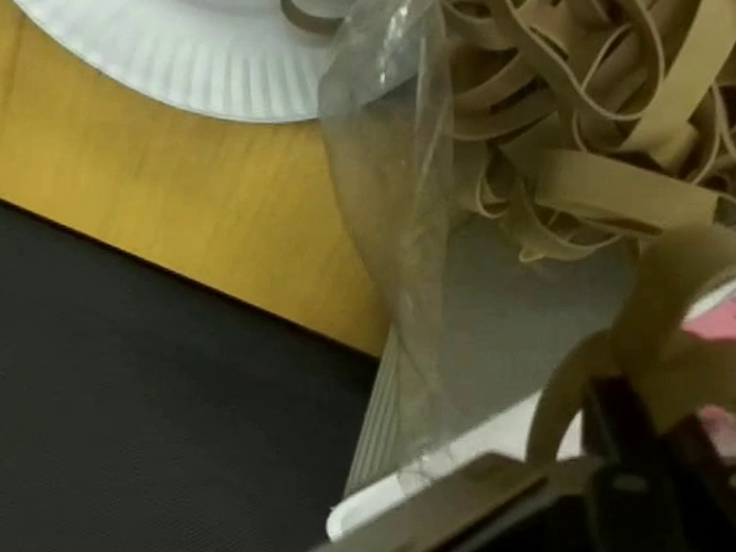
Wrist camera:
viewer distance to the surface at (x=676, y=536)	0.103 metres
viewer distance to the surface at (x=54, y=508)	0.477 metres
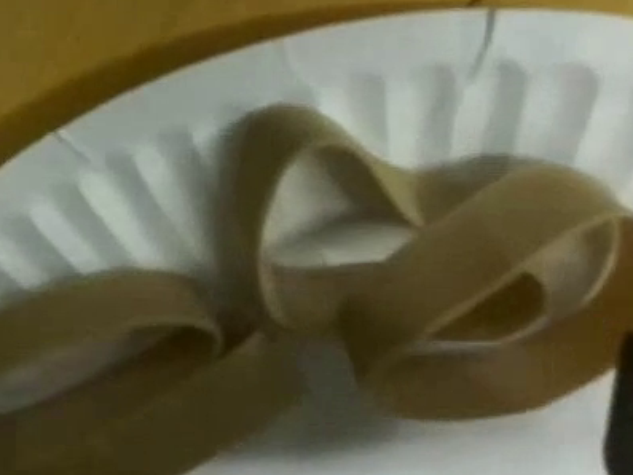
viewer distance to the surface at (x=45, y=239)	0.177 metres
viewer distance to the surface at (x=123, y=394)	0.187 metres
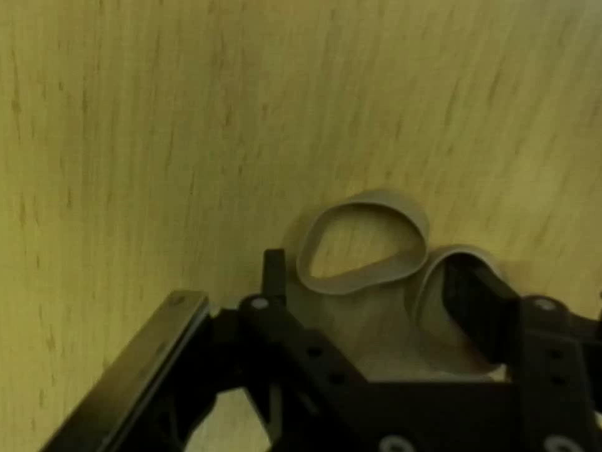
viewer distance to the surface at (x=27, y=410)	0.250 metres
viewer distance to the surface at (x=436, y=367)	0.184 metres
